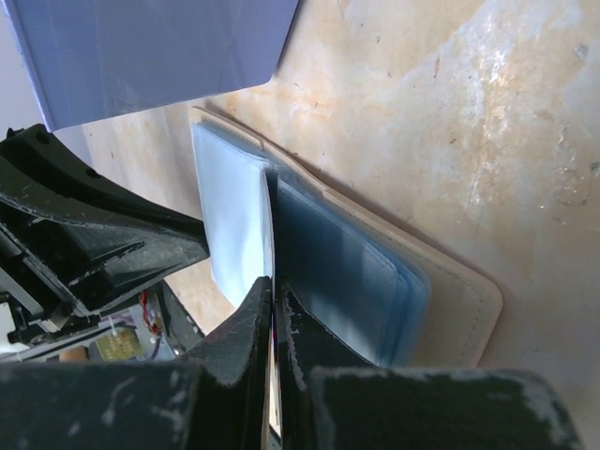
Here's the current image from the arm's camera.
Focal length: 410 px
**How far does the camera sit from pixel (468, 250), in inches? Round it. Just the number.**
4

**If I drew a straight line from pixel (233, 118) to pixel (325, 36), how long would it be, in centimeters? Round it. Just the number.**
7

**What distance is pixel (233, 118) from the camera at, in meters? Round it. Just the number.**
0.18

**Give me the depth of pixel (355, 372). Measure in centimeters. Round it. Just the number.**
3

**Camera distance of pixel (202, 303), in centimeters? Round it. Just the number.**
32

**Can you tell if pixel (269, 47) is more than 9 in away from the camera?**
No

